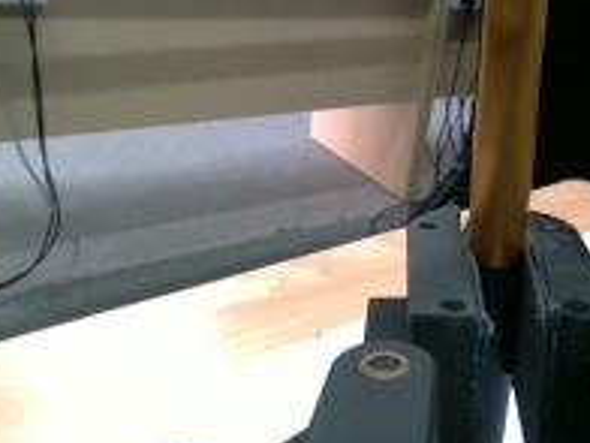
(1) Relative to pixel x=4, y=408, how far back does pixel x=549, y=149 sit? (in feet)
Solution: It's 3.6 ft farther away.
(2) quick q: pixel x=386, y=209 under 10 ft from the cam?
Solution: Yes.
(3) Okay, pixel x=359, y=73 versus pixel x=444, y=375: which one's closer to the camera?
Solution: Pixel x=444, y=375, by the look of it.
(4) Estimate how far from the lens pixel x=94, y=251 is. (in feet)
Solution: Somewhere near 5.7 ft.
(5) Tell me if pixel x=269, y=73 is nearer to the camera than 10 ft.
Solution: Yes.
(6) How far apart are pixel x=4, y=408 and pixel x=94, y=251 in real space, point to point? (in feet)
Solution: Close to 4.7 ft.
